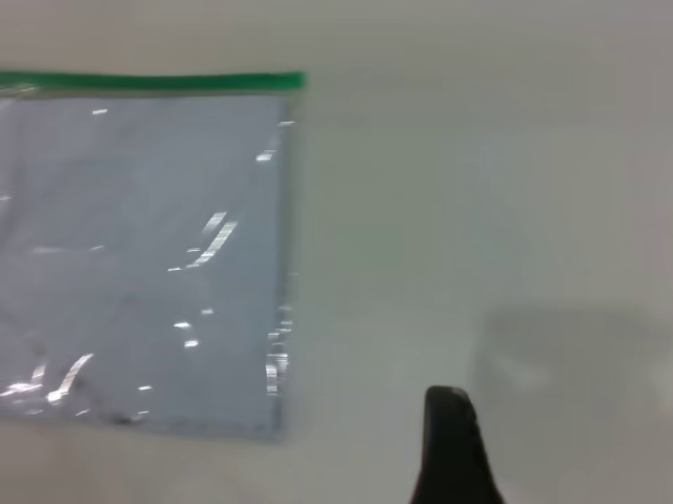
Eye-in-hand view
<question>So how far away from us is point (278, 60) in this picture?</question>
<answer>42.8 cm</answer>
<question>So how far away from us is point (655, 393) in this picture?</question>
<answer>36.3 cm</answer>
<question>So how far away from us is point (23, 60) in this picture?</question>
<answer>45.6 cm</answer>
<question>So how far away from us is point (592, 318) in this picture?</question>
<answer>37.4 cm</answer>
